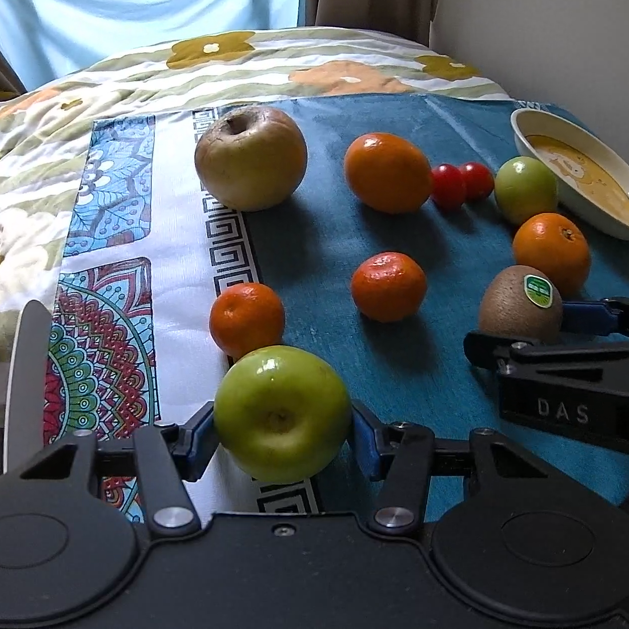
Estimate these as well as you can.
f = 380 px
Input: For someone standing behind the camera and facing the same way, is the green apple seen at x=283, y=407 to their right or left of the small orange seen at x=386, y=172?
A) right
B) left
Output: B)
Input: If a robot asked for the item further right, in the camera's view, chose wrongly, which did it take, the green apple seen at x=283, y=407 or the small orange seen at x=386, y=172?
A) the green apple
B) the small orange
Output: A)
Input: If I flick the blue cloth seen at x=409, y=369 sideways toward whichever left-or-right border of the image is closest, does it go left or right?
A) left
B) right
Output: B)
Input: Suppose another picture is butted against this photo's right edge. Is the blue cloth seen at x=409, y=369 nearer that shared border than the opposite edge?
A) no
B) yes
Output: B)
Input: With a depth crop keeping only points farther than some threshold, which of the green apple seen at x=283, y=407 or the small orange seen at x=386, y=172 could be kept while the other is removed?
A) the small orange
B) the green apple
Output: A)
